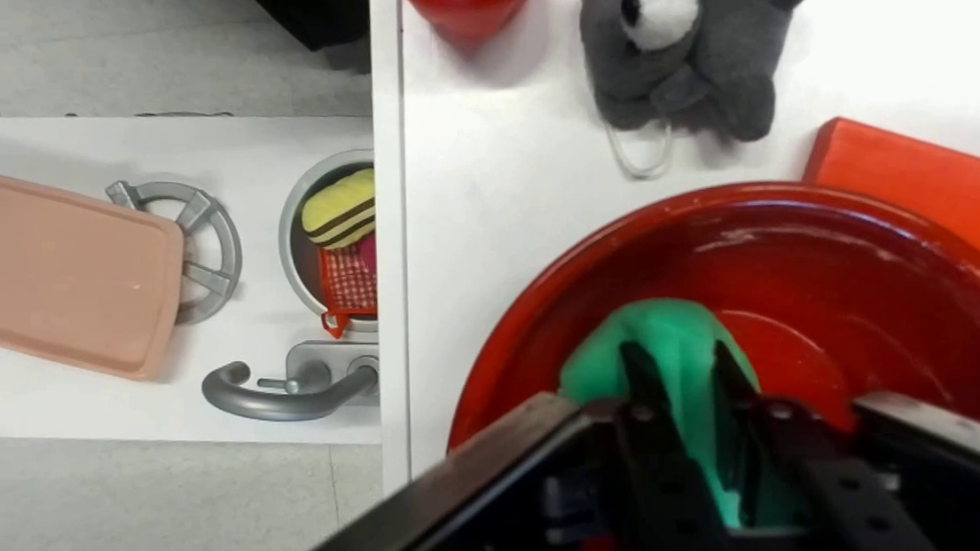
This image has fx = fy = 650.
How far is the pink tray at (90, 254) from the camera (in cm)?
58.3
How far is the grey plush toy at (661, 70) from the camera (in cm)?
18.3
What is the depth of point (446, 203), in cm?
21.1
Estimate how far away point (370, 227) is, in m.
0.599
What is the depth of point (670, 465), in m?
0.104
